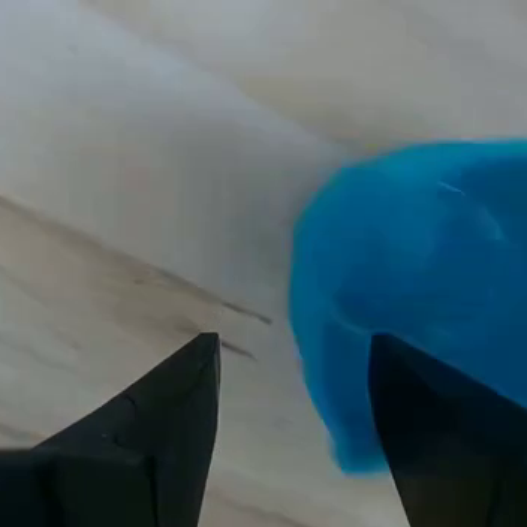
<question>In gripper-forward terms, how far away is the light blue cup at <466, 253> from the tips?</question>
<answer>0.8 in</answer>
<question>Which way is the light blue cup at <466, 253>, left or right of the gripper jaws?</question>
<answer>right</answer>
